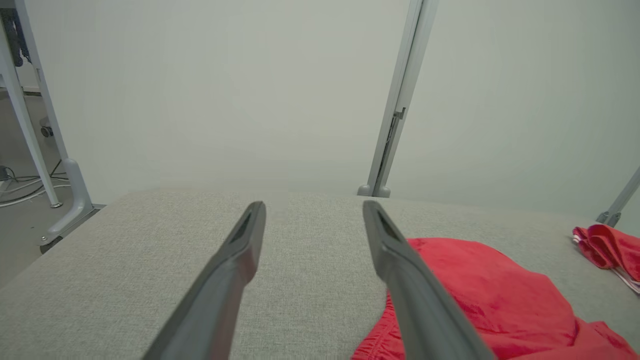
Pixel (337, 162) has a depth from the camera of 80.2 centimeters.
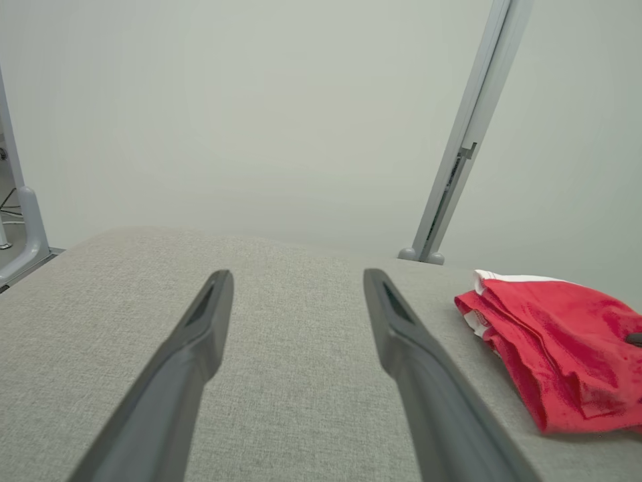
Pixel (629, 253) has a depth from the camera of 79.7 centimeters.
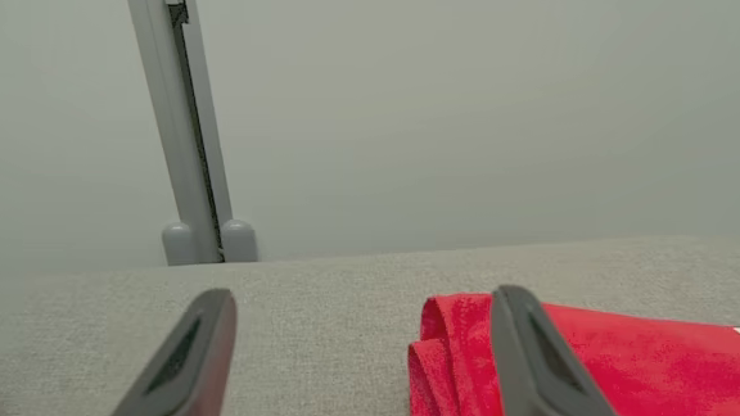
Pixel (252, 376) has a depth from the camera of 31.2 centimeters.
